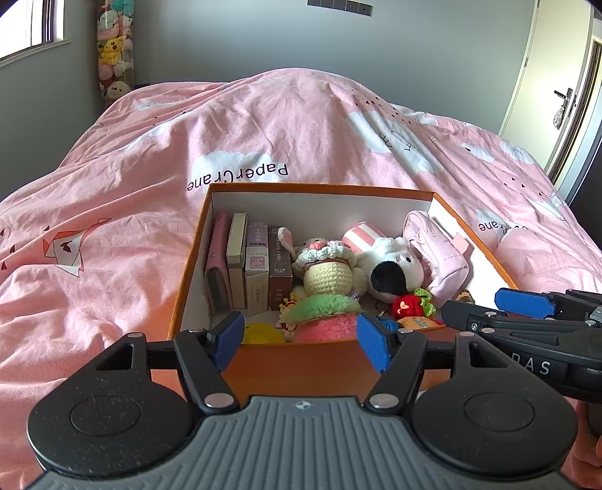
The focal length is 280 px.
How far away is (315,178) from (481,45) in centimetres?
227.9

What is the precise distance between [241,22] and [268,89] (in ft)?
4.661

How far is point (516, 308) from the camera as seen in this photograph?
0.554ft

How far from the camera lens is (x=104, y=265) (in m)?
0.293

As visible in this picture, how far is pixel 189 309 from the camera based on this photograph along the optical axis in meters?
0.194

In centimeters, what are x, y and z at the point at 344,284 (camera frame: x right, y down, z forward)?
(4.2, 3.2, 27.9)

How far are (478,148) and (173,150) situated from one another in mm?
965

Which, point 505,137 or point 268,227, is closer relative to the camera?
point 268,227

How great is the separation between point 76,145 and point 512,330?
88.1 cm

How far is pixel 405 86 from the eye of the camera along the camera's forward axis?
68.36 inches

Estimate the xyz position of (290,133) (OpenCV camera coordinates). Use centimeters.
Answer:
(-2.1, -21.6, 48.1)

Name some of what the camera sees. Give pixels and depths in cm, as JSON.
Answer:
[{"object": "black snout", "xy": [391, 270], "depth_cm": 28.8}, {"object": "pale pink padded pouch", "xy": [438, 250], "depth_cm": 28.8}, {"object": "frilled hat", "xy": [325, 252], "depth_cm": 27.8}, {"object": "red-and-green crocheted strawberry", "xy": [412, 305], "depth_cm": 28.3}, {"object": "fuzzy pink-and-green plush", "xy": [323, 316], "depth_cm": 24.2}, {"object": "pink case", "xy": [218, 259], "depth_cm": 26.1}]

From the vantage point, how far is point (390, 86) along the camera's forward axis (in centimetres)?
173.9

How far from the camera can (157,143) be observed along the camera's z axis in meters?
0.434

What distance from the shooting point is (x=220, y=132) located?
0.466m

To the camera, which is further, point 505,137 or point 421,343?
point 505,137

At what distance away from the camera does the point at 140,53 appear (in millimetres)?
1349

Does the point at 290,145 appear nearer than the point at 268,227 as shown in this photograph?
No
